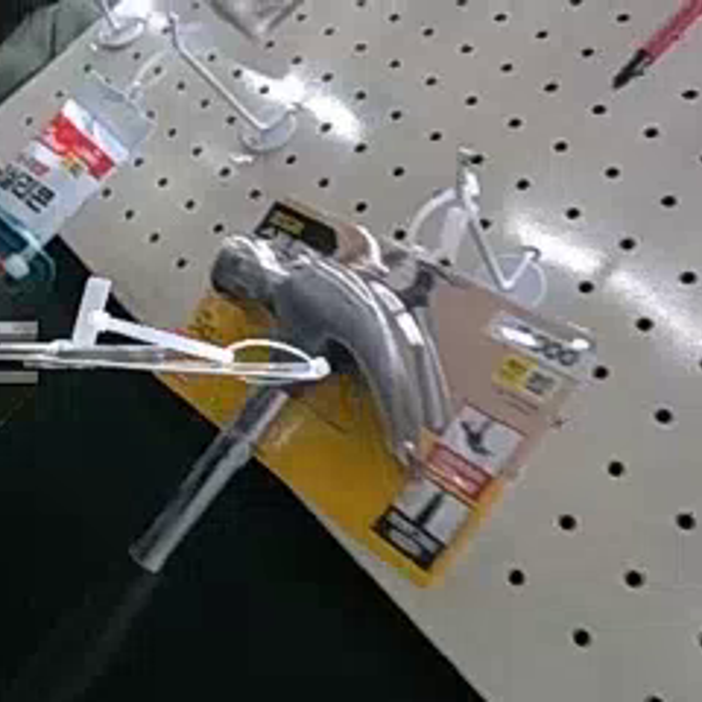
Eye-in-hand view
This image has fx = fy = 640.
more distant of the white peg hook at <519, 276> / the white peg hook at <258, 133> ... The white peg hook at <258, 133>
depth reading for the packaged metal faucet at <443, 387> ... 0.201 meters
